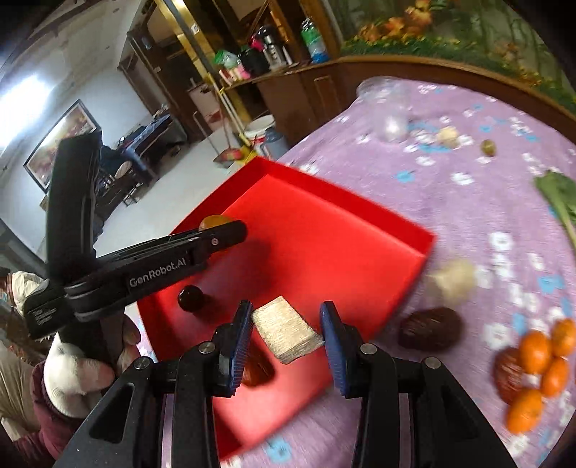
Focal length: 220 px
how wide would u say the pale ridged block @ [286, 331] is
Give it in metres. No need to be exact.
0.02 m.
between the pale ridged block @ [286, 331] and the tray @ [345, 205] which is further from camera
The tray.
I'd like the distance from the camera to the purple flowered cloth @ [449, 201]. Give it in metres. No need to be exact.
0.18 m.
